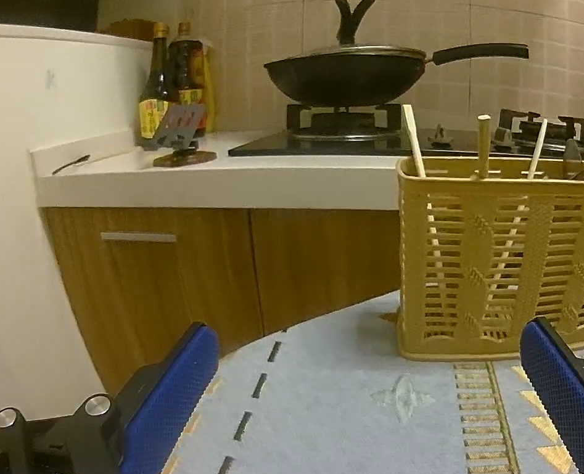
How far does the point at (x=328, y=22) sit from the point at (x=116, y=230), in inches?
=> 29.1 inches
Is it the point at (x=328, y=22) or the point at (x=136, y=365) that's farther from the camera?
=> the point at (x=328, y=22)
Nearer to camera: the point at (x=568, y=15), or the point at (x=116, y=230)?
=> the point at (x=116, y=230)
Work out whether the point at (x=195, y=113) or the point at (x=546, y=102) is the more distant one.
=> the point at (x=546, y=102)
